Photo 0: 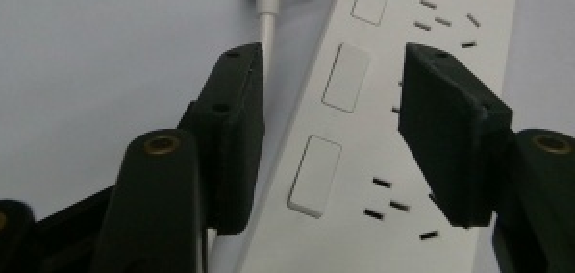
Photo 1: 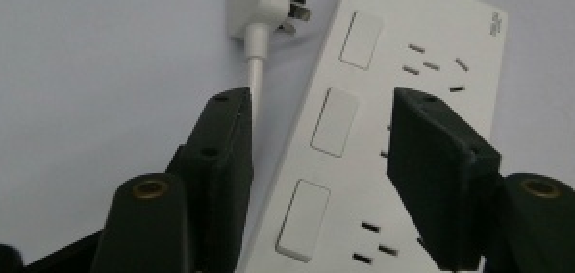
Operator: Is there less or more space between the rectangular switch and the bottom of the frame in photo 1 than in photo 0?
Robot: less
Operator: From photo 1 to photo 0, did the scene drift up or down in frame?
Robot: up
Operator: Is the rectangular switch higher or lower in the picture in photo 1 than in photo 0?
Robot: lower
